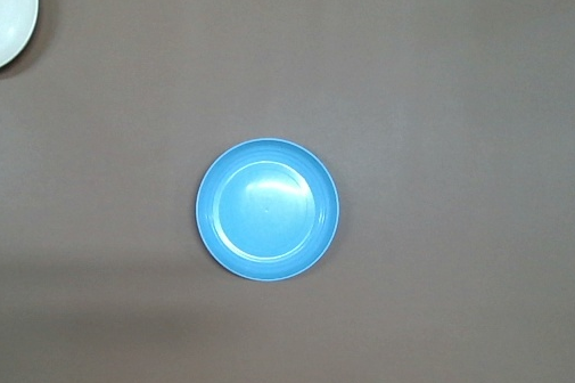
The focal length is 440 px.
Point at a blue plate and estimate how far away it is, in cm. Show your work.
Position in the image: (267, 197)
Endpoints: (196, 209), (338, 209)
Span in pixels = 338 - 196 = 142 px
Real span ≈ 19.7 cm
Depth = focal length × real span / span in pixels = 440 × 19.7 / 142 = 61.0 cm
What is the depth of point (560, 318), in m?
0.641
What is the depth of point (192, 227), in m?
0.633
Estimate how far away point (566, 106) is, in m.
0.618
